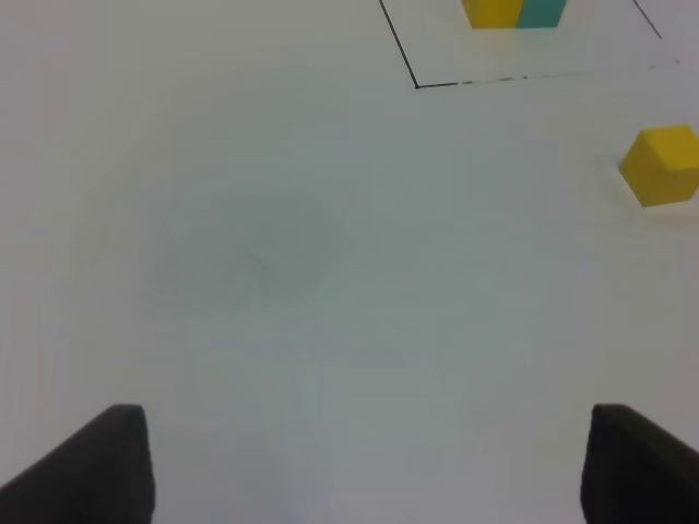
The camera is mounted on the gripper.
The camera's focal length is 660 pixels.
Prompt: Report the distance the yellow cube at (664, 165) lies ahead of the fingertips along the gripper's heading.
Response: 32.4 centimeters

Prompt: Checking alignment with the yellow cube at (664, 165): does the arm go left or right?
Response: right

